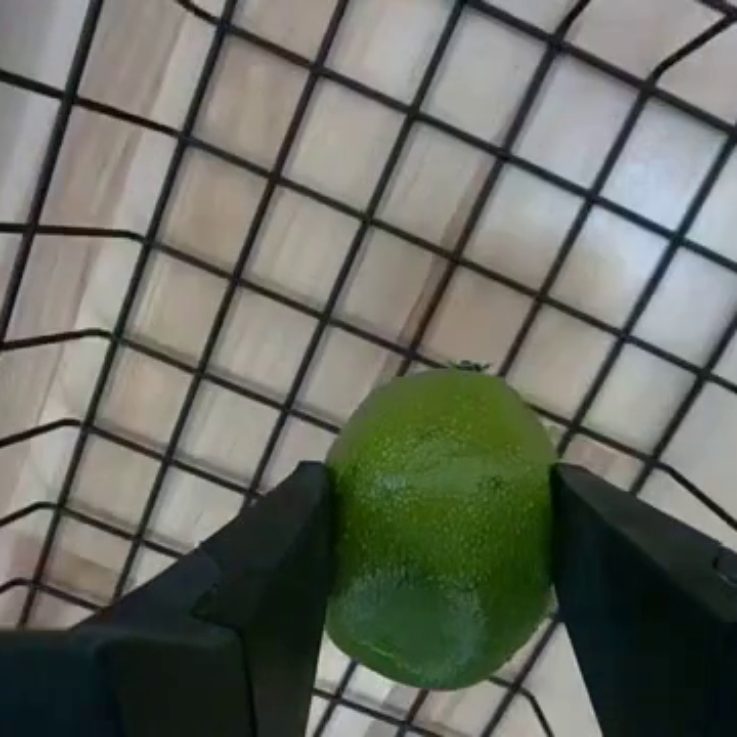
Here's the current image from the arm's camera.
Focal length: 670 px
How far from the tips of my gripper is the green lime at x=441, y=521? 14 millimeters
